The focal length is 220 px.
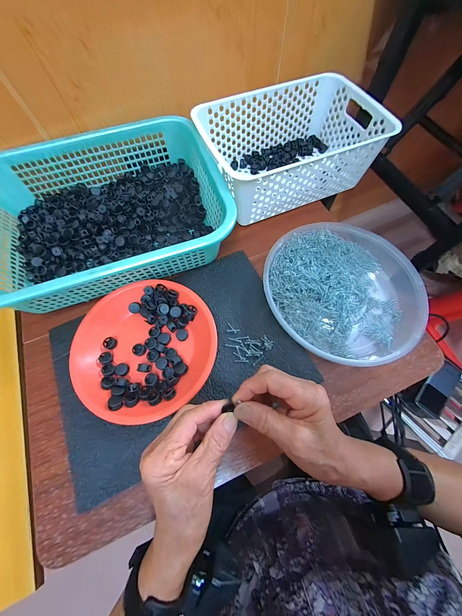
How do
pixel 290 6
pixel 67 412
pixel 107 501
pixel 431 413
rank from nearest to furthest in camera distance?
pixel 107 501 < pixel 67 412 < pixel 290 6 < pixel 431 413

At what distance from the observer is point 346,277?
35.7cm

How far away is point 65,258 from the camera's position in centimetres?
38.1

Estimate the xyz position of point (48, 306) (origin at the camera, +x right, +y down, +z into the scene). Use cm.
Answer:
(-28.0, -0.2, 33.9)

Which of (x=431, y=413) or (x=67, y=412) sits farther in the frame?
(x=431, y=413)

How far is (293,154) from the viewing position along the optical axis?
0.484 m

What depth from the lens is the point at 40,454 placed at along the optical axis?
0.285 metres

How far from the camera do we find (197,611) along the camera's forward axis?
0.703 feet

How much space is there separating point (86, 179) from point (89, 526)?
1.785 ft

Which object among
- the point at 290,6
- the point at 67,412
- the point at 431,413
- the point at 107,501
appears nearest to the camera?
the point at 107,501

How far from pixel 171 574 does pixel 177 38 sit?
2.142ft

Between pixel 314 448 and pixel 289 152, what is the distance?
1.801 ft

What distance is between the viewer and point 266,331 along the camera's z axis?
33.7 cm

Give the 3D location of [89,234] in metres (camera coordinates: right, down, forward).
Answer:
(-0.251, -0.131, 0.392)

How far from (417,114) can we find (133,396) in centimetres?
74.6

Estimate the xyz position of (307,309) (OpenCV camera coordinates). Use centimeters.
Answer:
(11.9, 0.2, 34.3)

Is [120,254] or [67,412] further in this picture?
[120,254]

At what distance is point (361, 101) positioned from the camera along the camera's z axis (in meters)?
0.397

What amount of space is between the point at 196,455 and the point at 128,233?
1.194 ft

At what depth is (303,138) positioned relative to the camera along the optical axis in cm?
50.4

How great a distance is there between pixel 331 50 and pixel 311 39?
2.16 inches

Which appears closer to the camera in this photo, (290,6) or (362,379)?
(362,379)

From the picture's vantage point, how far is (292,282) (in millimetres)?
349
